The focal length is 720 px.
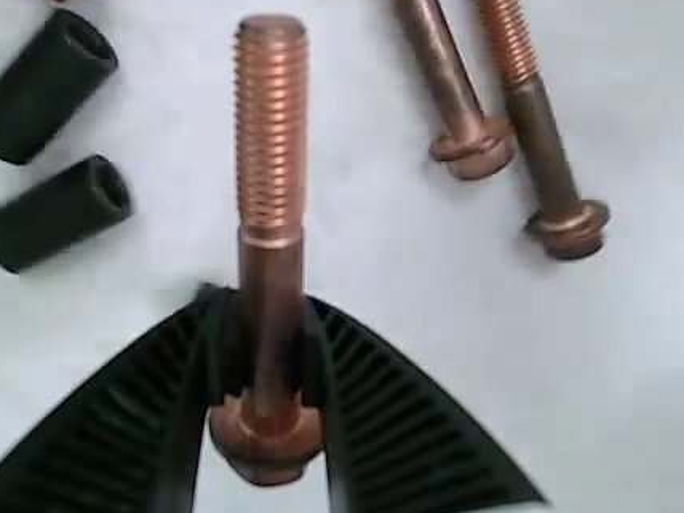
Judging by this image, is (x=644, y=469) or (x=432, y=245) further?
(x=644, y=469)

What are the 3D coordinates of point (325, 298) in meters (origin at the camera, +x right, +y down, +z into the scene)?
(-0.005, 0.012, 0.202)

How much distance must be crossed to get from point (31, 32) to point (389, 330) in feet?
0.398

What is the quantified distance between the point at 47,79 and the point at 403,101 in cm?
8.4

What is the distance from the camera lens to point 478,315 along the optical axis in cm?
20.6

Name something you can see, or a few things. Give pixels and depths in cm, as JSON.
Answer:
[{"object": "copper threaded bolt", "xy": [269, 149], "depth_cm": 10.5}]

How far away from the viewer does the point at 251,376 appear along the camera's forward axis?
0.123m

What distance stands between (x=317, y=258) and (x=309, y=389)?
0.080m

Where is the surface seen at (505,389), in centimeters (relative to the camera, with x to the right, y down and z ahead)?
(4.8, 3.9, 21.7)

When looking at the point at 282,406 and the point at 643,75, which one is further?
the point at 643,75

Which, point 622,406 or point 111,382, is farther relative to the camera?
point 622,406

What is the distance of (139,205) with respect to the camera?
18.7 centimetres

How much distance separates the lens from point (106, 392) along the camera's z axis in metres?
0.102

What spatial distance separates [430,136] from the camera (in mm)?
182

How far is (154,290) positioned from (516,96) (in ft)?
0.354

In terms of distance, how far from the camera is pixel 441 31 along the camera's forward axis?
0.163 metres

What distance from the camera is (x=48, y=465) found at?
0.089 meters

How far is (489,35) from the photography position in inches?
6.50
